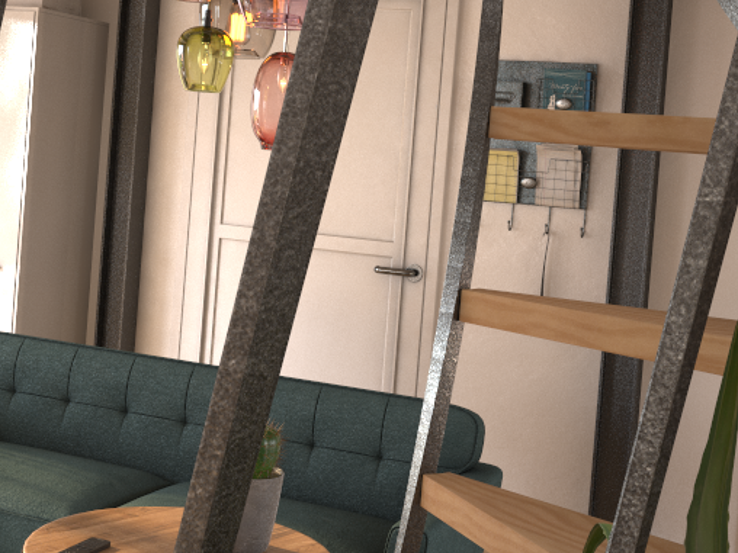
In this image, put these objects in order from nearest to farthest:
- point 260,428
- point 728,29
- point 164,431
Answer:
point 260,428 → point 164,431 → point 728,29

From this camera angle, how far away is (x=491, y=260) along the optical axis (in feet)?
17.2

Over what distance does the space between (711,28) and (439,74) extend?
1053mm

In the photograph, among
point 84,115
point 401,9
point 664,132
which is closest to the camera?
point 664,132

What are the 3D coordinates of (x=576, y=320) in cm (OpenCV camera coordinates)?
(23, 5, 149)

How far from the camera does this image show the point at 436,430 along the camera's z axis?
5.30 ft

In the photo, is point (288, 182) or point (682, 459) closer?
point (288, 182)

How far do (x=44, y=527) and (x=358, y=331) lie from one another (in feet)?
8.78

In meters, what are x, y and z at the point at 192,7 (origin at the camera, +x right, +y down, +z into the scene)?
(-0.78, -1.20, 5.63)

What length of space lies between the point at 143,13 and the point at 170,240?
40.1 inches

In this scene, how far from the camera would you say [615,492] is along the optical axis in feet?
16.6

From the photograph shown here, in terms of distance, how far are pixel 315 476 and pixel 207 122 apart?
217 centimetres

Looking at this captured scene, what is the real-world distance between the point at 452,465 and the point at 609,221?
5.28ft

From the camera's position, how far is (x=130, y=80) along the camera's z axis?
5654mm

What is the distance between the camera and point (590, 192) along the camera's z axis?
509 cm

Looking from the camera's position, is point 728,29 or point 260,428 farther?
point 728,29

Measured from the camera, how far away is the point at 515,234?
5.21 meters

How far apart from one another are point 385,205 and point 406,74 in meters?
0.55

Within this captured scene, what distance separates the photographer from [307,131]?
609 mm

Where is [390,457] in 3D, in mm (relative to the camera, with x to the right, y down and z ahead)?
(58, 533, 3881)

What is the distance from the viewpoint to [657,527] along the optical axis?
16.7ft

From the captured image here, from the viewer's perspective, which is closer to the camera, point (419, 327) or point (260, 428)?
point (260, 428)

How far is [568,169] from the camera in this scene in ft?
16.6
